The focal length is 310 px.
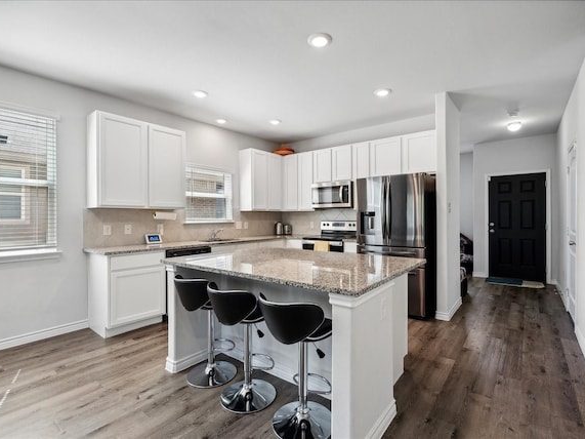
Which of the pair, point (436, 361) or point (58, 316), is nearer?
point (436, 361)

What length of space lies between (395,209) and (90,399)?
3450 mm

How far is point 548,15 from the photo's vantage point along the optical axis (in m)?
2.19

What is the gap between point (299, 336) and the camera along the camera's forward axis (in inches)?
64.1

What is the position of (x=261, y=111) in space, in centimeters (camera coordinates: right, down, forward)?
(-41, -147, 425)

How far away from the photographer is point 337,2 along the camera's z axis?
81.8 inches

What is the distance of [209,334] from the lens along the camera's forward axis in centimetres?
243

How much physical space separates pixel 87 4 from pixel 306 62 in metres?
1.69

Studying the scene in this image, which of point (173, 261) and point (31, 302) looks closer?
point (173, 261)

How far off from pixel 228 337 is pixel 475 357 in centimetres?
219

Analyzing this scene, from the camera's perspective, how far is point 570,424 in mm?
1832

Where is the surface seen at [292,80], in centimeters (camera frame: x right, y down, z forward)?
(0, -146, 328)

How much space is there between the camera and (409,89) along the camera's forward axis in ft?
11.5

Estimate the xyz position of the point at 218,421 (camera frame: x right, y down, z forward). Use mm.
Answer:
(-451, 1235, 1923)

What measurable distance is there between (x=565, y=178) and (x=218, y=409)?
521cm

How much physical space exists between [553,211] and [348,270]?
17.9 ft

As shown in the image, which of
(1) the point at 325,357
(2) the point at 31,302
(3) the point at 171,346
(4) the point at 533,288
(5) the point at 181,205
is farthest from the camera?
(4) the point at 533,288

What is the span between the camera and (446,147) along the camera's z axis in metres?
3.68

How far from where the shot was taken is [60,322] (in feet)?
11.0

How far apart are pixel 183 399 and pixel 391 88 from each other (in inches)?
139

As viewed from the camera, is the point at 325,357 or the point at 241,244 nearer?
the point at 325,357

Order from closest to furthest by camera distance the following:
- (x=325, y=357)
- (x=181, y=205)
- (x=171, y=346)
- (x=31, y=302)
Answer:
1. (x=325, y=357)
2. (x=171, y=346)
3. (x=31, y=302)
4. (x=181, y=205)

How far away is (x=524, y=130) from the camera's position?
17.1 feet
